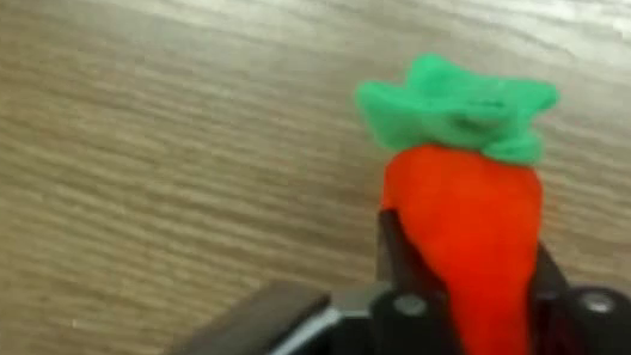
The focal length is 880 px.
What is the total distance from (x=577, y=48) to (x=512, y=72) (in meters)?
0.018

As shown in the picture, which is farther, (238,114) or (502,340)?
(238,114)

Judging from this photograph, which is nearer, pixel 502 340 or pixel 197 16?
pixel 502 340

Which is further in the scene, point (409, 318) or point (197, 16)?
point (197, 16)

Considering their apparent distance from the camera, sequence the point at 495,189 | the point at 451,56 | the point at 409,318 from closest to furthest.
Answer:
the point at 409,318, the point at 495,189, the point at 451,56

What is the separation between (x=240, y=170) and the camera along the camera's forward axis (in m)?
0.243

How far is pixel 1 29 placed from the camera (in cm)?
25.1

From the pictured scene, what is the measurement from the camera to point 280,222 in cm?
24.2

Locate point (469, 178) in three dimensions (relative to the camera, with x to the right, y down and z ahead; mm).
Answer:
(28, 0, 160)

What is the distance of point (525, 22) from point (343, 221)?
0.073 m

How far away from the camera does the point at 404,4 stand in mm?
240

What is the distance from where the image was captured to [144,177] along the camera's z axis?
24.6 cm

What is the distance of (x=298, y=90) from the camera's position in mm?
242

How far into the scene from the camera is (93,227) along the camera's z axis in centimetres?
24.7

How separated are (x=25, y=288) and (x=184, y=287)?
0.151ft

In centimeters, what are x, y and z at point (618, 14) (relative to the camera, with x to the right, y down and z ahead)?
(8.1, -4.3, 23.4)

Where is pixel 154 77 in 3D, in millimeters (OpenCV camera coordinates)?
(-45, -28, 246)

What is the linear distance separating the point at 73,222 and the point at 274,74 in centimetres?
7.1

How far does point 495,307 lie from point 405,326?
1.02 inches

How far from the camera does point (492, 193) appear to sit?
0.515 feet

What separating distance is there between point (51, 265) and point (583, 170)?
0.149 m

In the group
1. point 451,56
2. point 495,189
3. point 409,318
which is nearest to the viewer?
point 409,318

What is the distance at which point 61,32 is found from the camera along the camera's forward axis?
249mm
